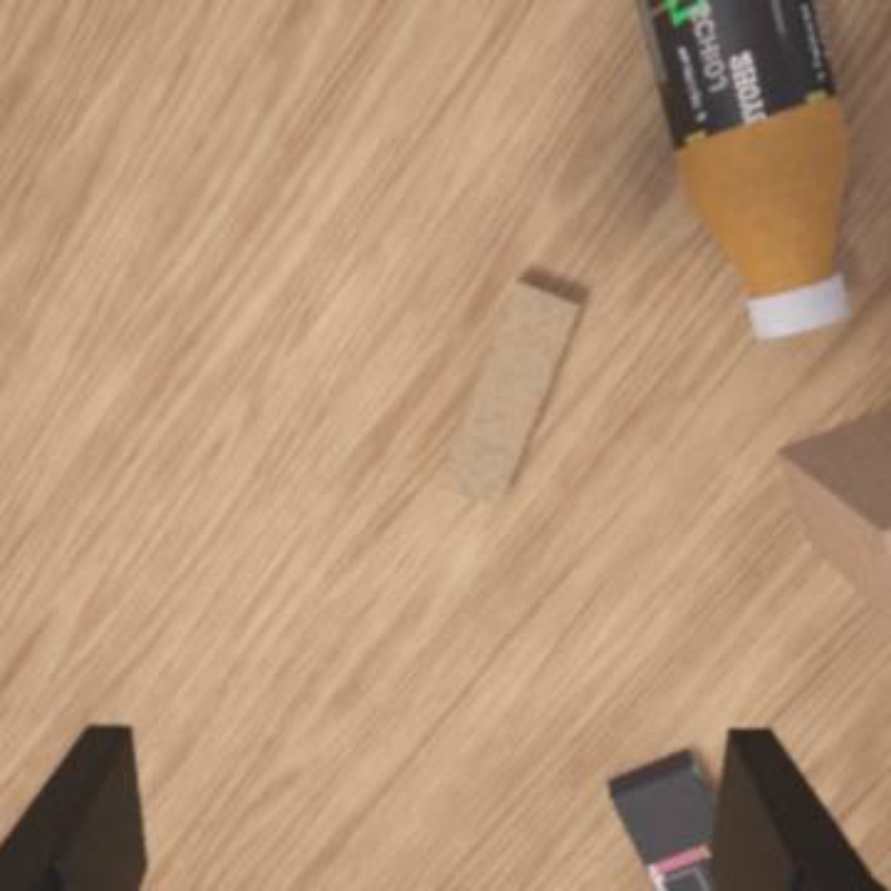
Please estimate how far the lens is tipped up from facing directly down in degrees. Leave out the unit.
13

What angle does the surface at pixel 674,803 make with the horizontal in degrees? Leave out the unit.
0

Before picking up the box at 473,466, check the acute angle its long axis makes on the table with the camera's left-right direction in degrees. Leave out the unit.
70

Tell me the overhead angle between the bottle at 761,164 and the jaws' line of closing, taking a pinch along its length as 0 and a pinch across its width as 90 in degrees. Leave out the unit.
72

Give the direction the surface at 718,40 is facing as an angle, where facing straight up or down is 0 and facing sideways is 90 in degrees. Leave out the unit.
23

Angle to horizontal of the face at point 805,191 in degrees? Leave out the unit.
24

